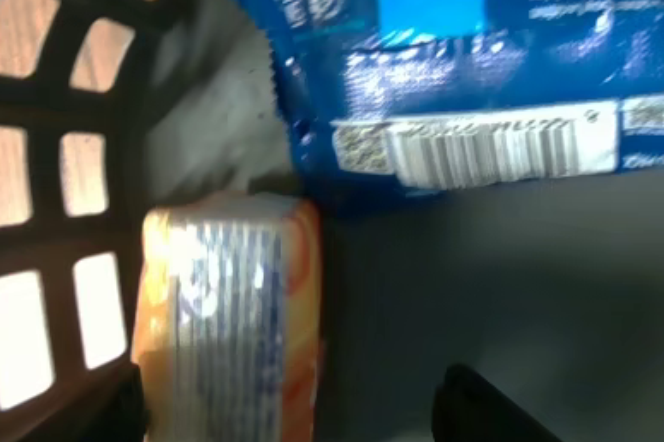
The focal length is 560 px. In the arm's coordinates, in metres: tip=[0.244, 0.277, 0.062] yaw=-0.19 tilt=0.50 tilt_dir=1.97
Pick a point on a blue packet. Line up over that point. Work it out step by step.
Blue packet: pixel (539, 41)
Spot straight below the gripper: (281, 395)
Error right in the picture ≈ 0.040 m
Error up in the picture ≈ 0.059 m
Picture right, in the arm's axes = (cos(yaw), sin(yaw)) = (cos(-0.19), sin(-0.19)) = (0.982, -0.189)
Picture up, in the arm's axes = (-sin(yaw), cos(yaw)) = (0.189, 0.982)
Move = error right × picture right + error up × picture up = 0.040 × (0.982, -0.189) + 0.059 × (0.189, 0.982) = (0.050, 0.050) m
New position = tip + move = (0.244, 0.277) + (0.050, 0.050) = (0.294, 0.327) m
Length of the move = √(0.050² + 0.050²) = 0.071 m
Lined up already (within 0.02 m)? 0.071 ≥ 0.02, so no
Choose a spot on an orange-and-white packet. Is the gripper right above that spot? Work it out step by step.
Orange-and-white packet: pixel (231, 352)
Spot straight below the gripper: (281, 395)
Error right in the picture ≈ -0.008 m
Error up in the picture ≈ 0.008 m
Picture right, in the arm's axes = (cos(yaw), sin(yaw)) = (cos(-0.19), sin(-0.19)) = (0.982, -0.189)
Picture up, in the arm's axes = (-sin(yaw), cos(yaw)) = (0.189, 0.982)
Move = error right × picture right + error up × picture up = -0.008 × (0.982, -0.189) + 0.008 × (0.189, 0.982) = (-0.006, 0.009) m
New position = tip + move = (0.244, 0.277) + (-0.006, 0.009) = (0.238, 0.286) m
Length of the move = √((-0.006)² + 0.009²) = 0.011 m
Lined up (within 0.02 m)? 0.011 < 0.02, so yes
